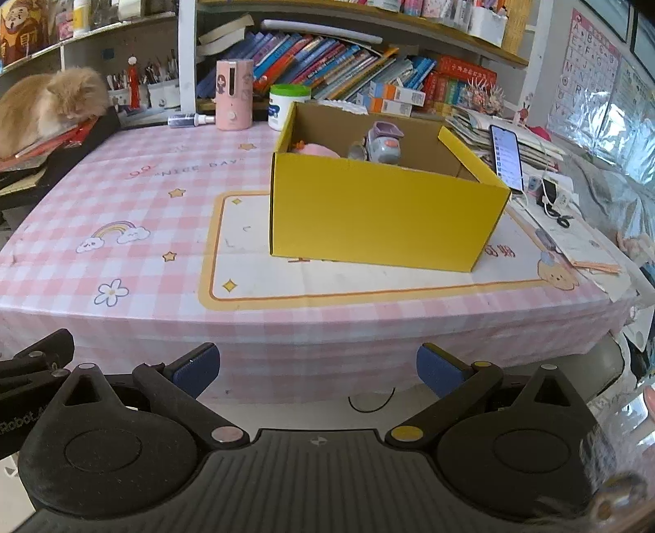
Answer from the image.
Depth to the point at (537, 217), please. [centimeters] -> 49.7 cm from the camera.
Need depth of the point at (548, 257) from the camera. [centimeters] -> It's 41.6 cm away.
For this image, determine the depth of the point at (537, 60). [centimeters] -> I'd estimate 57.5 cm.
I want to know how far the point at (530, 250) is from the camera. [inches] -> The depth is 16.6 in.
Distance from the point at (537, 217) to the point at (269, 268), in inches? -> Around 21.2 in.
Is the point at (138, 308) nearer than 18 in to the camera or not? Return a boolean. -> true
